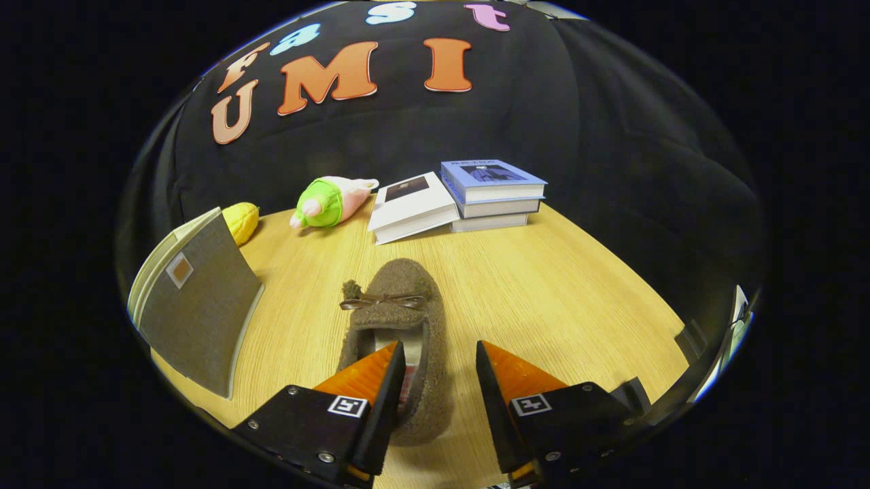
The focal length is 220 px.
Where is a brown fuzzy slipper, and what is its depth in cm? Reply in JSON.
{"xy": [399, 306], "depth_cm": 16.7}
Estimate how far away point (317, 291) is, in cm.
28.8
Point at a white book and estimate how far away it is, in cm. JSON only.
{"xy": [415, 206], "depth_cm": 39.9}
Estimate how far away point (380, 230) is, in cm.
38.1
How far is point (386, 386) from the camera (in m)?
0.088
